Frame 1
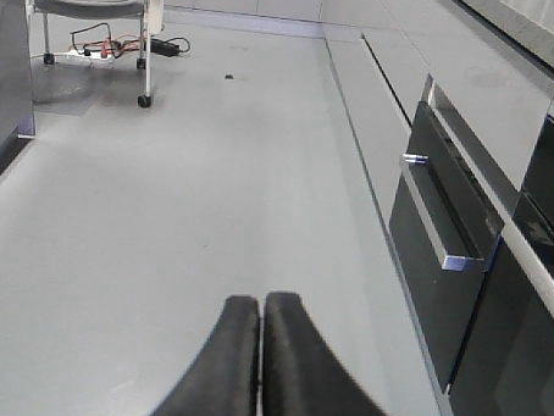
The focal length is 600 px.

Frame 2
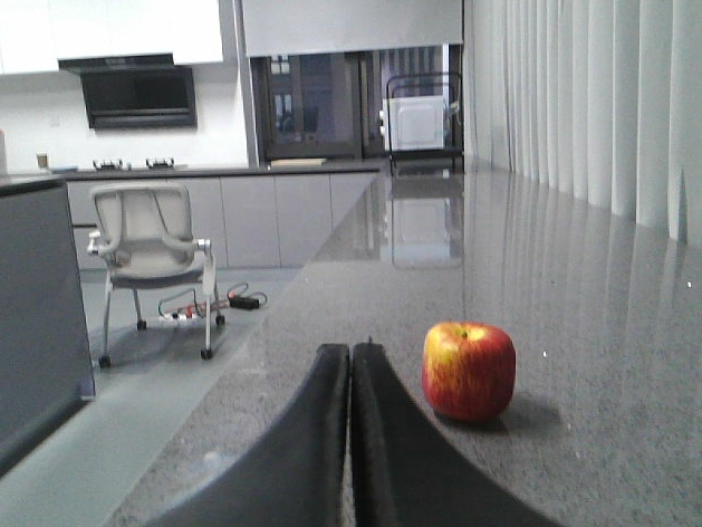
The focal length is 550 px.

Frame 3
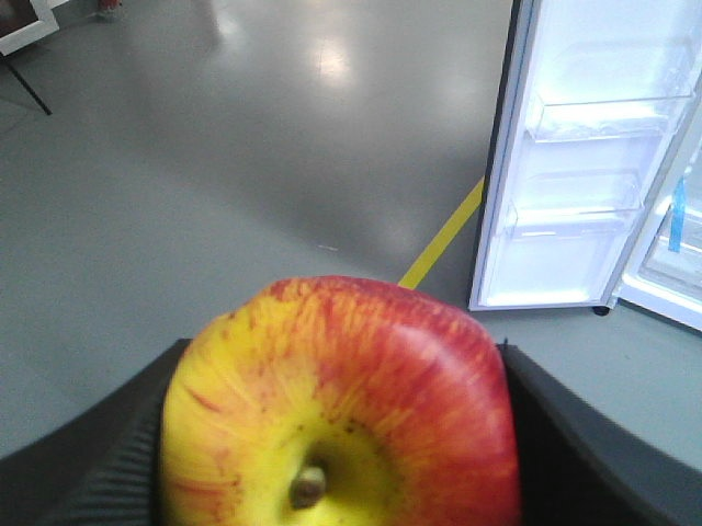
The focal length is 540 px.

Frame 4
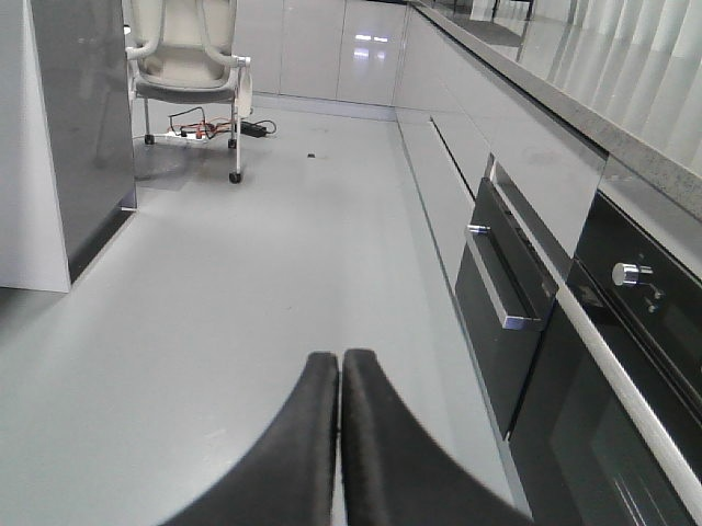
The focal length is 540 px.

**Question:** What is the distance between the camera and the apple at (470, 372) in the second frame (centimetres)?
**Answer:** 39 cm.

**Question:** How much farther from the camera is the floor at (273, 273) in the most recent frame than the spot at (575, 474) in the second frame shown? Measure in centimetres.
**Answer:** 155 cm.

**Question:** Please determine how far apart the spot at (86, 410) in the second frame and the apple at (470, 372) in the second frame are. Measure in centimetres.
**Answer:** 229 cm.

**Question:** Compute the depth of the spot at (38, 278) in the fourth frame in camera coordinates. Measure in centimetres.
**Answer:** 167 cm.

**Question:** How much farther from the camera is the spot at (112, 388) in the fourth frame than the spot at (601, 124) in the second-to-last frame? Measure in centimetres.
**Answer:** 33 cm.

